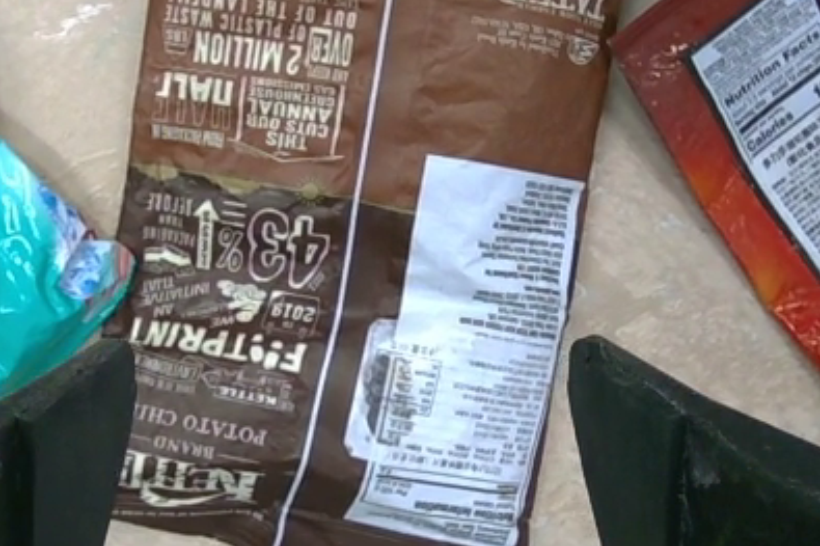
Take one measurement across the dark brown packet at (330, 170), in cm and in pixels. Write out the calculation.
Real size ≈ 16.0 cm
Edges: (133, 133), (577, 217)
Size in the image = sqrt((577 - 133)^2 + (217 - 133)^2) = 452 px
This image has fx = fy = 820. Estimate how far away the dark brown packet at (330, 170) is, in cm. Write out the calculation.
Depth = focal length * real size / size in the image = 820 * 16.0 / 452 = 29.0 cm
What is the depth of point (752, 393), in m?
0.312
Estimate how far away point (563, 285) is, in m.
0.292
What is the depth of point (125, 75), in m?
0.299
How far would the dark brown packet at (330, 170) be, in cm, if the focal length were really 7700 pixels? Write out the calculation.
Depth = focal length * real size / size in the image = 7700 * 16.0 / 452 = 272.6 cm
